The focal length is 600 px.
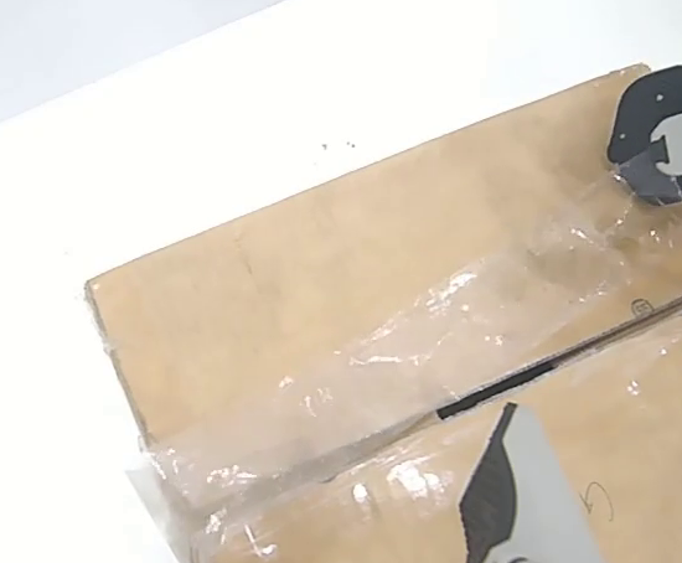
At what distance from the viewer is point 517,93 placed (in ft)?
1.84

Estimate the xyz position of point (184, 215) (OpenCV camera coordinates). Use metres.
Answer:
(-0.121, -0.053, 0.466)

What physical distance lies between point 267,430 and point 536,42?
1.560ft

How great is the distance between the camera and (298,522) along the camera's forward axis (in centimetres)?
22.3

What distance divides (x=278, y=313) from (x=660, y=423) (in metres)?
0.16

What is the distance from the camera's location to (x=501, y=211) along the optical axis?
304mm

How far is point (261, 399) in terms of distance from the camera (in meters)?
0.24

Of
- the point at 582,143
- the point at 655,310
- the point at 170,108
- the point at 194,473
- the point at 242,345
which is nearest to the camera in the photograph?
the point at 194,473

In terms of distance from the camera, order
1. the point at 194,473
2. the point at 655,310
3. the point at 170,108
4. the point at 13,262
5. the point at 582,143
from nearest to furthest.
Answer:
the point at 194,473, the point at 655,310, the point at 582,143, the point at 13,262, the point at 170,108

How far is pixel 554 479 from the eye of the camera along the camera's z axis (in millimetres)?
111

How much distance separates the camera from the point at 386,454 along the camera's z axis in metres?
0.24

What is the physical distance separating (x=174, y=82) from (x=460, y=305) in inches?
13.98

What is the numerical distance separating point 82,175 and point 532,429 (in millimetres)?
438

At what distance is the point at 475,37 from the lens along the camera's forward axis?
1.899ft

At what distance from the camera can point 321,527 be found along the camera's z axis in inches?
8.85

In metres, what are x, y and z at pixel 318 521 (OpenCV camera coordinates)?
(-0.007, 0.093, 0.225)

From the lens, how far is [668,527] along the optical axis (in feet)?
0.83

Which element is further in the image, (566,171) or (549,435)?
(566,171)

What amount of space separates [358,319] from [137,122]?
1.059ft

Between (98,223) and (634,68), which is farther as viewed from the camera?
(98,223)

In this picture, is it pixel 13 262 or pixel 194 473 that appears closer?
pixel 194 473

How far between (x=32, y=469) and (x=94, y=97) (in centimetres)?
31.6

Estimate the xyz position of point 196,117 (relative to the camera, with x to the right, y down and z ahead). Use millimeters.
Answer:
(-119, -137, 505)
